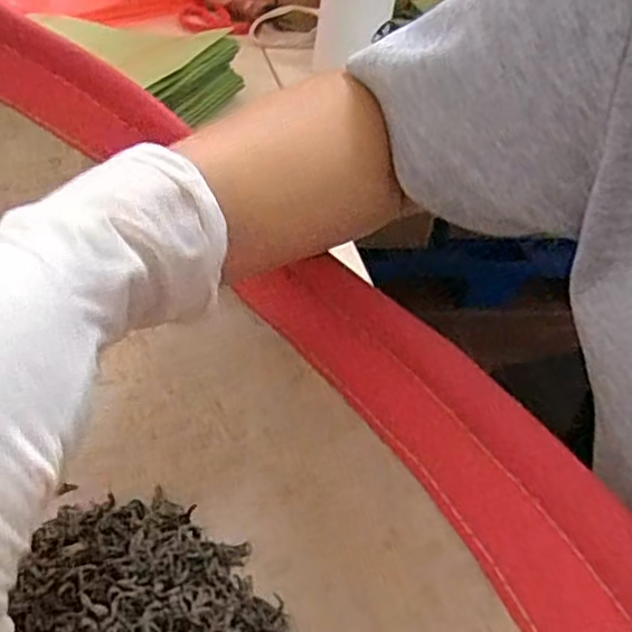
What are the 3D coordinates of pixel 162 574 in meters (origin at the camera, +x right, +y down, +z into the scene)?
(-0.054, 0.086, 0.243)

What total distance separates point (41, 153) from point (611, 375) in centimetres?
28.4

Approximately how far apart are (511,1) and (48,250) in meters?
0.18

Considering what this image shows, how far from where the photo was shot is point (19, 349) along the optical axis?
0.16 m

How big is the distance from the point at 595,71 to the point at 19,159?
0.28m

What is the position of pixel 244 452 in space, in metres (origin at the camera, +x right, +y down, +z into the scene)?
(-0.033, 0.057, 0.307)

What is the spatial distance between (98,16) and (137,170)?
636 mm

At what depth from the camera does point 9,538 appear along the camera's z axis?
0.15m

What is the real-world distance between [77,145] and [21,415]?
0.798 ft

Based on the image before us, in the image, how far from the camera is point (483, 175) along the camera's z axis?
284 mm

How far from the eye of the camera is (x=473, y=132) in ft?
0.90

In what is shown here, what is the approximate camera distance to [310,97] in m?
0.31

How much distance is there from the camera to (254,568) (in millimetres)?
270

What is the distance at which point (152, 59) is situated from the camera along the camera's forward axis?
619 millimetres

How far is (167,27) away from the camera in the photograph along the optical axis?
780mm

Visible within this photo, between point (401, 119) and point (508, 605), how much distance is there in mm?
178

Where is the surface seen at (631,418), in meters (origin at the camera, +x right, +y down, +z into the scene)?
(0.101, 0.032, 0.267)

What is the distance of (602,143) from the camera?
0.25 metres
